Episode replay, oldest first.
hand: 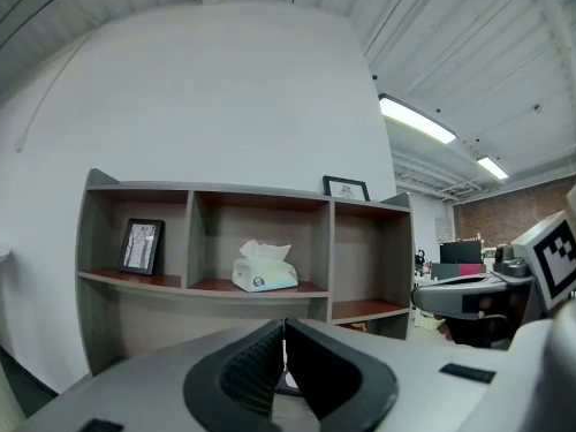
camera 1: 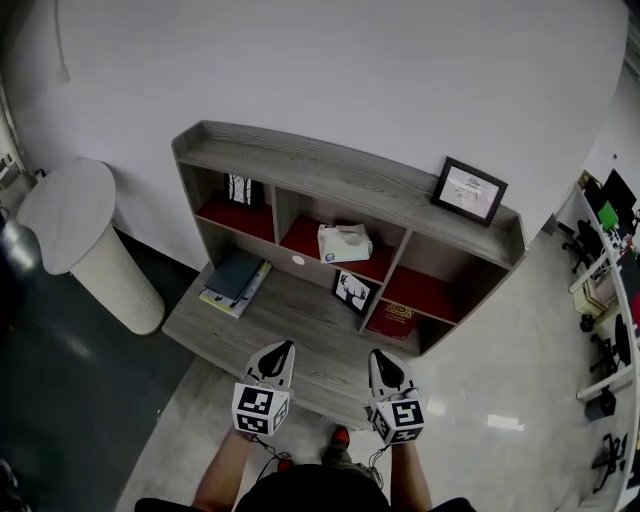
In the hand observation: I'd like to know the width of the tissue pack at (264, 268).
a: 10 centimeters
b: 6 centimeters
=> a
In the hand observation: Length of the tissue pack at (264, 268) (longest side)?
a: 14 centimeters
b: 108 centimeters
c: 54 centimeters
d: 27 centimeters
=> a
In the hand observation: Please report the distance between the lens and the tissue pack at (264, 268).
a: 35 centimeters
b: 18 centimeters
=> a
